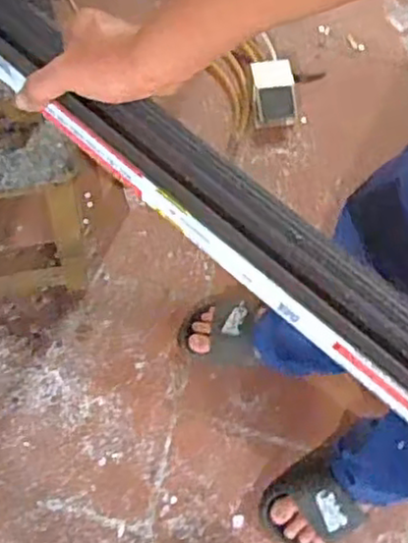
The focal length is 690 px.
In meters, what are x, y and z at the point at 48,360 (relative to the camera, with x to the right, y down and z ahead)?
(-0.274, 0.155, 1.197)

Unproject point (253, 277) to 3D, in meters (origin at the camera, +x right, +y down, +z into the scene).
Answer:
(0.035, 0.003, 0.536)

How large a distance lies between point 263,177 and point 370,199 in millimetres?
691

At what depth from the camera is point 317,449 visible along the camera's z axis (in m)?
1.185

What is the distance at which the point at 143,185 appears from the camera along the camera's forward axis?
54.3 centimetres

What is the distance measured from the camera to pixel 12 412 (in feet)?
3.828

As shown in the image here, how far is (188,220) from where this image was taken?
0.536 metres

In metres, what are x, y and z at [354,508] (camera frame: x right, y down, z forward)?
(0.221, 0.356, 1.113)

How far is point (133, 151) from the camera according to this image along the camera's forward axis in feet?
1.755

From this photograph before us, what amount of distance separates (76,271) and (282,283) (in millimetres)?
791

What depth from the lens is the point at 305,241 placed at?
52.6 cm

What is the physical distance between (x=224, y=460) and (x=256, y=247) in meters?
0.741

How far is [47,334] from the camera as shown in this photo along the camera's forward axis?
3.979 feet

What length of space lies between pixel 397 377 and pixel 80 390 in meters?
0.777

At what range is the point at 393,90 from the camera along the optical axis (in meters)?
1.401

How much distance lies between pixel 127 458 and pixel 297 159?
0.651 meters

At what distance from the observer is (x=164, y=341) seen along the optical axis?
1222 millimetres
